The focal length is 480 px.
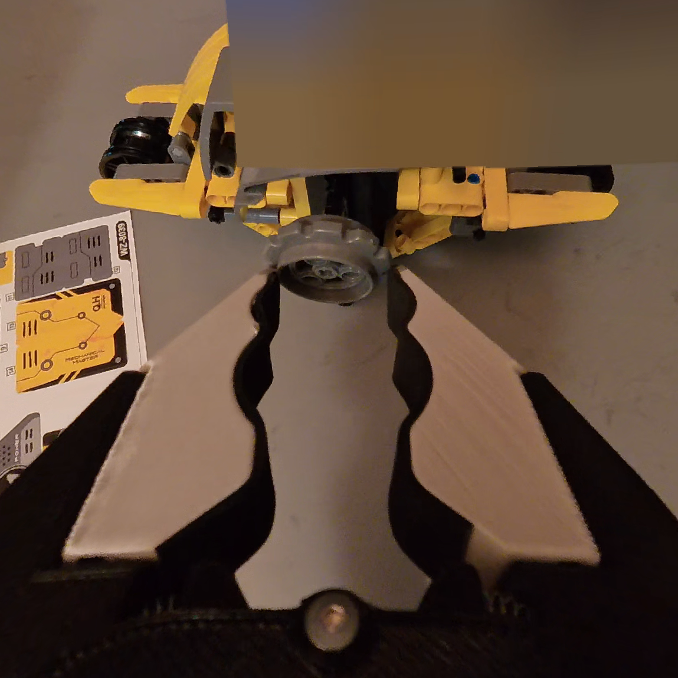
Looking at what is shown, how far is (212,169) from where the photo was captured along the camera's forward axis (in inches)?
6.38

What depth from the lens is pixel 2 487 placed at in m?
0.218

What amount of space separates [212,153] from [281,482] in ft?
0.451

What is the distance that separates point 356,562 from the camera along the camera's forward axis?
19.9 cm

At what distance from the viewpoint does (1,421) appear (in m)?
0.229

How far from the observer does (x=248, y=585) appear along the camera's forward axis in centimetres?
19.8

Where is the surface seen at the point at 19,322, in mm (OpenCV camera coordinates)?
(-166, -9, 247)

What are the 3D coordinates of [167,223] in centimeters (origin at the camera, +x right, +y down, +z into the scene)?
(-9.6, -6.6, 26.4)

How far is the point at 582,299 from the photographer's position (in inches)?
9.21

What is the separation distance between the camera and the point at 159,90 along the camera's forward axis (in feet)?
0.667

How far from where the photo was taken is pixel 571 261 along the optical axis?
24.2cm

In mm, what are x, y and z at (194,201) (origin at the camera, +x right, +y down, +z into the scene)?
(-54, -52, 175)

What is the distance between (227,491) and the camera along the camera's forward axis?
7.1cm
